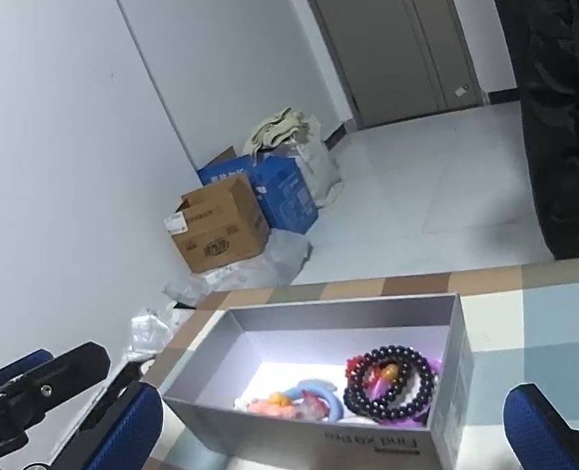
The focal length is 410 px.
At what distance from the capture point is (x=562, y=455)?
0.061 m

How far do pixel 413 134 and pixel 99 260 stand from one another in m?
1.740

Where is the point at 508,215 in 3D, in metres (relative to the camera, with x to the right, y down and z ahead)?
(0.667, -0.071, 1.129)

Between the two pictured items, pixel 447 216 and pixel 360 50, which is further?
pixel 360 50

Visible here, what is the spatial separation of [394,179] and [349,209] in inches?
10.33

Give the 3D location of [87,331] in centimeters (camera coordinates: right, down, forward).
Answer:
(-58.2, 26.0, 104.6)

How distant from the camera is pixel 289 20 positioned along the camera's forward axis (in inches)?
87.54

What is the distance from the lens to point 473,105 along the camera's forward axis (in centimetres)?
221.3

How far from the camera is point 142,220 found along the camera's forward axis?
125.9cm

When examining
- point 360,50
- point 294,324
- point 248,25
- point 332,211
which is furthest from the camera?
point 360,50

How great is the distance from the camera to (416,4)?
2.023 metres

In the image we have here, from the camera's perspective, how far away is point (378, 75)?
2.388m

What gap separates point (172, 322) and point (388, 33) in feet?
6.646

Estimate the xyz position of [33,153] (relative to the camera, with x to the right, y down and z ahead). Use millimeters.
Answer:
(-712, -236, 958)

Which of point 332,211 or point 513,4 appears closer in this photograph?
point 513,4

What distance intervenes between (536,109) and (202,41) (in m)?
1.526

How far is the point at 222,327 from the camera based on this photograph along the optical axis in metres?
0.308

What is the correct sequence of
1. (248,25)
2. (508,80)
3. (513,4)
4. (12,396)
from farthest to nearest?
(508,80), (248,25), (513,4), (12,396)

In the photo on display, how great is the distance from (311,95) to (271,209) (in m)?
1.218

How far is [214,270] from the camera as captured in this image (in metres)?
1.282

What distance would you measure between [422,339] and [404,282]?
0.372 feet

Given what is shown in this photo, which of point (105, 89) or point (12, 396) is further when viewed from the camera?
point (105, 89)

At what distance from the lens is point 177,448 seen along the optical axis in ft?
0.927
